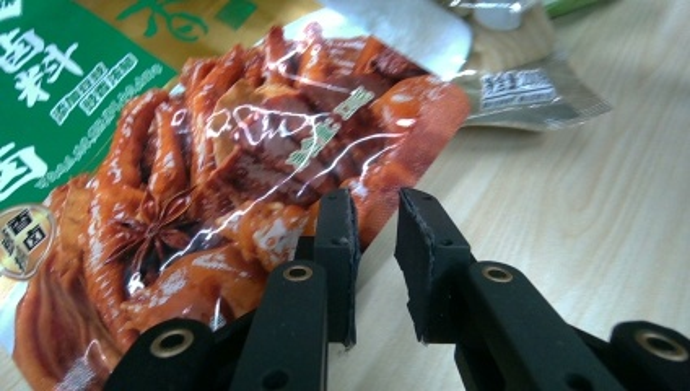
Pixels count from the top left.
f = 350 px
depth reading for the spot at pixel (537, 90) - 14.9 cm.
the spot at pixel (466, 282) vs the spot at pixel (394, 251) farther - The spot at pixel (394, 251).
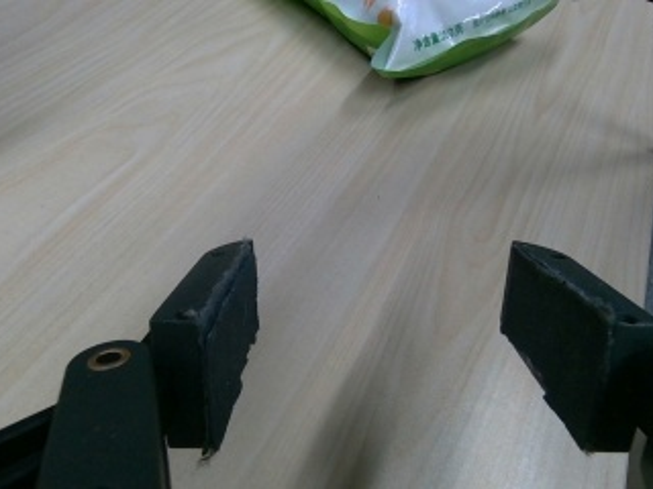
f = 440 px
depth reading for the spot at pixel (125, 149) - 21.3 cm.
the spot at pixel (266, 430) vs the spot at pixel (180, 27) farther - The spot at pixel (180, 27).
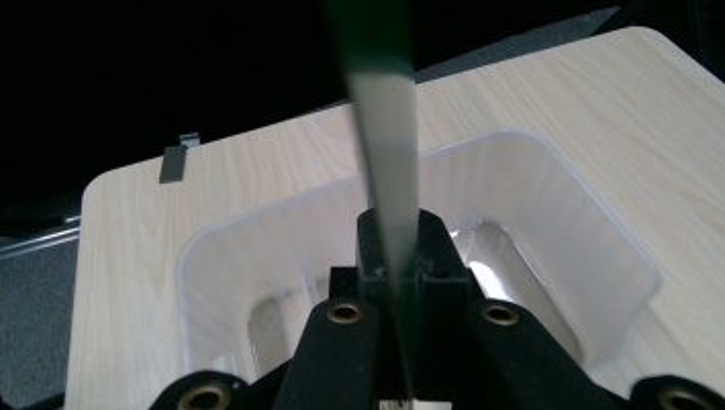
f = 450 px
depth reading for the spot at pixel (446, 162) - 28.9 cm.
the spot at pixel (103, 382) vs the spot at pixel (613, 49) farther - The spot at pixel (613, 49).
